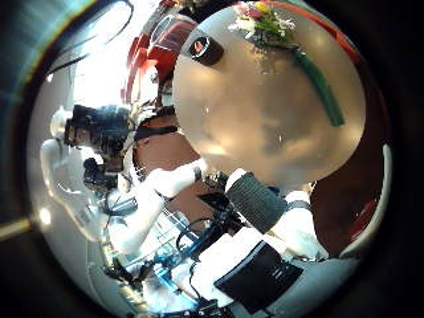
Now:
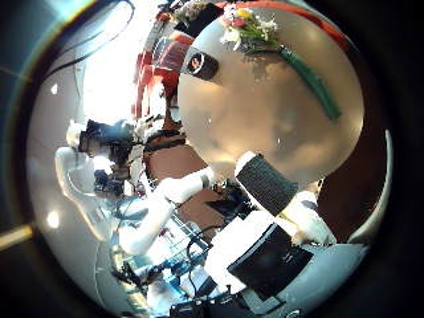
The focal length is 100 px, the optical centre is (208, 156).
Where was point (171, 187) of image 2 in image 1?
[162, 180]
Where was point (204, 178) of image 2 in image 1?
[196, 170]
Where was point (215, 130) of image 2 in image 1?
[211, 121]
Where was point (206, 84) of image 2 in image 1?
[206, 70]
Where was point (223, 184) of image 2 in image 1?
[215, 177]
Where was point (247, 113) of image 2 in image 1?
[248, 106]
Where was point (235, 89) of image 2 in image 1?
[238, 80]
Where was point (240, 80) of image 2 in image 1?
[245, 71]
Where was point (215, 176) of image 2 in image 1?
[207, 169]
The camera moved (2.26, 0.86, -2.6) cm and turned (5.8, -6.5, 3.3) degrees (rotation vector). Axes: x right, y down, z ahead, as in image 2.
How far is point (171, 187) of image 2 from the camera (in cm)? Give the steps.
Match in image 1: (162, 180)
Lens distortion: small
Without the rotation = (162, 180) rotated by (-5.8, 6.5, -3.3) degrees = (176, 192)
Disparity in x = 176 − 171 = 5 px, too small to triangulate
Depth ≈ 39.2 cm
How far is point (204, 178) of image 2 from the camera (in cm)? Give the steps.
Match in image 1: (196, 170)
Lens distortion: small
Without the rotation = (196, 170) rotated by (-5.8, 6.5, -3.3) degrees = (208, 181)
Disparity in x = 208 − 204 = 4 px, too small to triangulate
Depth ≈ 48.3 cm
